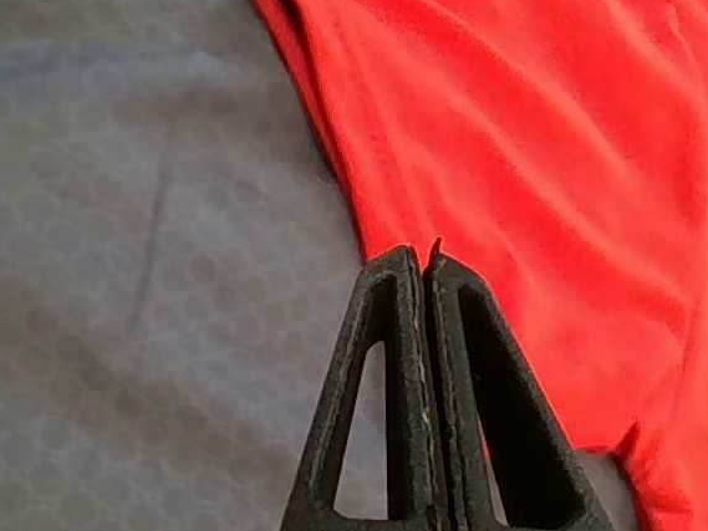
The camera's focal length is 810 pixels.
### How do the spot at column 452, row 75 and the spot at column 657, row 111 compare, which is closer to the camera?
spot at column 452, row 75

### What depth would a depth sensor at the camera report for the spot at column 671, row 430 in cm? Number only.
22.5

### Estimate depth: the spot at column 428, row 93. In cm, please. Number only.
21.4

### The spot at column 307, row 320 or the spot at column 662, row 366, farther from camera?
spot at column 662, row 366

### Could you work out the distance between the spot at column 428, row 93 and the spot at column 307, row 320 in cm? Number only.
6.9

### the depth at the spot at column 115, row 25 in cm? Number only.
18.4

